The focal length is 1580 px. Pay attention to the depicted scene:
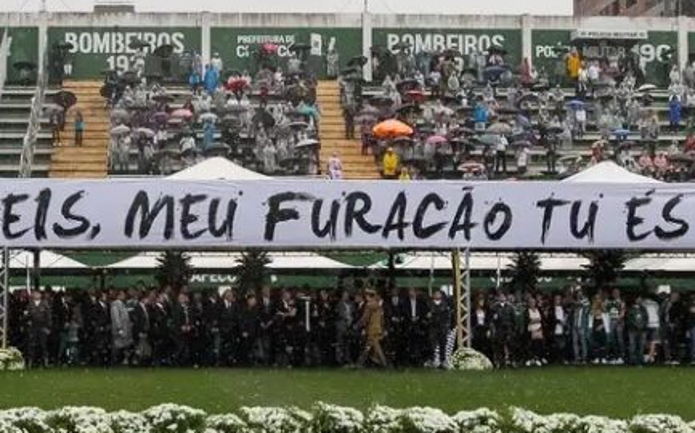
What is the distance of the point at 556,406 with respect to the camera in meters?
18.9

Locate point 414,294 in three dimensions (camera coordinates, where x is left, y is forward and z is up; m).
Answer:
(-1.25, 29.63, -1.46)

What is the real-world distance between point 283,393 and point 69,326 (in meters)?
8.60

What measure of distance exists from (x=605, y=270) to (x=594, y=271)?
0.89 ft

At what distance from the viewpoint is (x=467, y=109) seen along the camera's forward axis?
1640 inches

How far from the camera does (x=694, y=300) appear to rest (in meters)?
30.9

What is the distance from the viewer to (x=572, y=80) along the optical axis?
45848 mm

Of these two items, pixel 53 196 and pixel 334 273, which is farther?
pixel 334 273

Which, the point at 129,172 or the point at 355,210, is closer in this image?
the point at 355,210

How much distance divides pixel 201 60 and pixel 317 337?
18804 millimetres

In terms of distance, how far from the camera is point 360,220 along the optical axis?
2656 cm

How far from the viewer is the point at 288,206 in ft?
86.8

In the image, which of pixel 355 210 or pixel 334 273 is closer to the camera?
pixel 355 210

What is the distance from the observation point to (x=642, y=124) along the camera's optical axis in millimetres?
41779

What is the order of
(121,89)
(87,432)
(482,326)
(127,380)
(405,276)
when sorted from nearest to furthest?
(87,432) → (127,380) → (482,326) → (405,276) → (121,89)

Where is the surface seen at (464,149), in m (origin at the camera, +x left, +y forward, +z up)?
(-2.78, 38.21, 1.57)

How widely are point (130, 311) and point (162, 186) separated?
3202 mm

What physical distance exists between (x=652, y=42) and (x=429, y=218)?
24010 mm

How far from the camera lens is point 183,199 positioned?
26399mm

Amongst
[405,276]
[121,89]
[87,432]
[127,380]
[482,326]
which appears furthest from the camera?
[121,89]

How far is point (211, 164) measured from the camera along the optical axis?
28585 mm

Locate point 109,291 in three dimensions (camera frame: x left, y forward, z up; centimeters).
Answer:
(441, 2916, -138)

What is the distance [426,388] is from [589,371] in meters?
5.76
